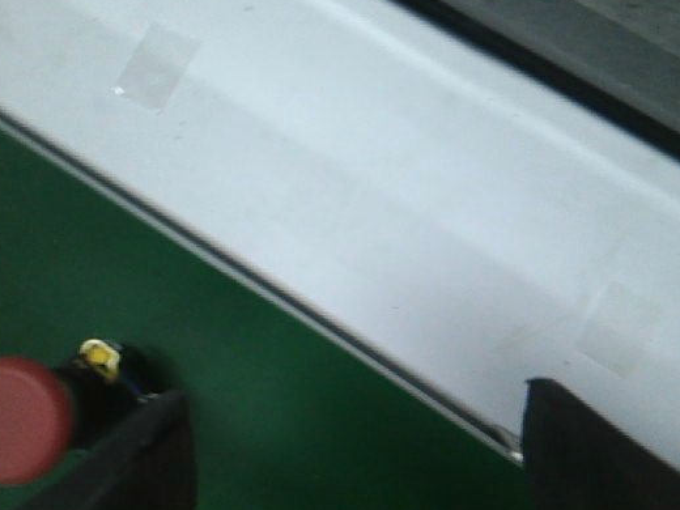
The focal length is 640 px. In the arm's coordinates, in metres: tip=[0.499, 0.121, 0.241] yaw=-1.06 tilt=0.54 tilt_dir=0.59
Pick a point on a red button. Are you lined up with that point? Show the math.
Red button: pixel (9, 415)
Going straight down, the gripper lands at: (382, 403)
Offset right in the image ~ -0.108 m
Offset up in the image ~ 0.001 m
Image right, in the arm's axes = (cos(yaw), sin(yaw)) = (cos(-1.06), sin(-1.06)) = (0.489, -0.872)
Image up, in the arm's axes = (-sin(yaw), cos(yaw)) = (0.872, 0.489)
Move = offset right * image right + offset up * image up = -0.108 * (0.489, -0.872) + 0.001 * (0.872, 0.489) = (-0.052, 0.095) m
Goal = tip + move = (0.499, 0.121) + (-0.052, 0.095) = (0.447, 0.216) m
Distance to move = sqrt((-0.052)**2 + 0.095**2) = 0.108 m
Lined up (within 0.02 m)? 0.108 >= 0.02, so no
